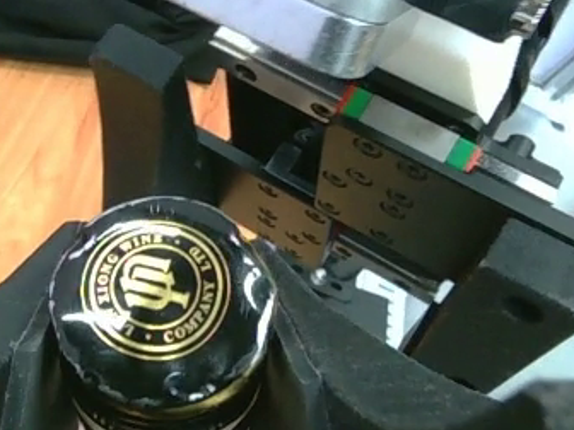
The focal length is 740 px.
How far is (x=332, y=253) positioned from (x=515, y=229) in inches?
3.36

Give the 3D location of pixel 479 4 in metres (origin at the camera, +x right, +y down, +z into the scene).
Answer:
(0.026, -0.029, 0.104)

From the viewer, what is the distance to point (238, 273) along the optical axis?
10.8cm

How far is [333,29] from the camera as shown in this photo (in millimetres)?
107

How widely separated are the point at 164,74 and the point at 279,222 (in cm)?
7.4

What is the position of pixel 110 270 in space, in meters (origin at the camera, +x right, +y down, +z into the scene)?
(-0.026, 0.008, 0.106)

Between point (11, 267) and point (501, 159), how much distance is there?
0.412 m

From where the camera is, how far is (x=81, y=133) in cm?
57.5

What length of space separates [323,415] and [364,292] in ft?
1.837

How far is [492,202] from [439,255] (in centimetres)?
3.0

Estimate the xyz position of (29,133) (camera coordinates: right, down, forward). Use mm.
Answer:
(-201, -63, 552)

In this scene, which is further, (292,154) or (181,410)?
(292,154)

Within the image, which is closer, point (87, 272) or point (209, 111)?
point (87, 272)

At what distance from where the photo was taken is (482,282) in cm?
14.8

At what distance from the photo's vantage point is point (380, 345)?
94mm

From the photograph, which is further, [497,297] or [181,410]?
[497,297]

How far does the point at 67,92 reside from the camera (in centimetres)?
58.9

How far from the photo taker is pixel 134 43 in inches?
6.27

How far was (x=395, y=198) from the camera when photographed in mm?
169

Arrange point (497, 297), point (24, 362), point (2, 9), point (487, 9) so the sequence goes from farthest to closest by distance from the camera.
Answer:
point (2, 9)
point (497, 297)
point (487, 9)
point (24, 362)

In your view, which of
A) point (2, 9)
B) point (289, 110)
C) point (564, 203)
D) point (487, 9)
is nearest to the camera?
point (487, 9)

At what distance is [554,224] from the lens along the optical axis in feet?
0.485

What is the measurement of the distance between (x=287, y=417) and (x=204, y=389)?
0.017 m
